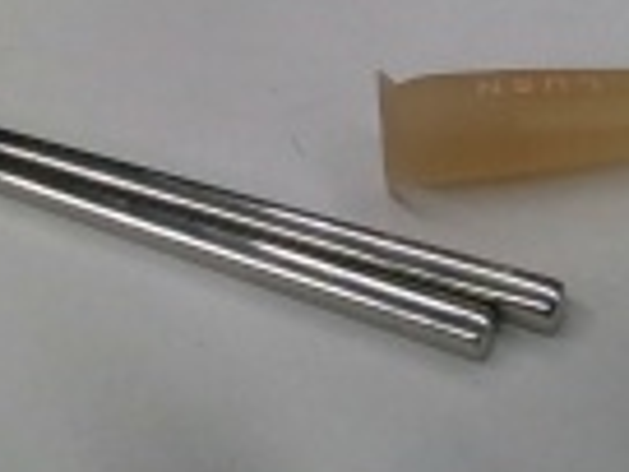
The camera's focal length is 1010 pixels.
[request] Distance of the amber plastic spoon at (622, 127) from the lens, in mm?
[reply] approximately 166 mm
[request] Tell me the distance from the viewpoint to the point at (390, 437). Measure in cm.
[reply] approximately 15.0 cm
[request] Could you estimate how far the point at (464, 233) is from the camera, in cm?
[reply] approximately 16.9 cm
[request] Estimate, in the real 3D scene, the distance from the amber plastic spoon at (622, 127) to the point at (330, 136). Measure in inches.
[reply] approximately 2.0 in
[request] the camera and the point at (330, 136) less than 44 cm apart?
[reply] yes
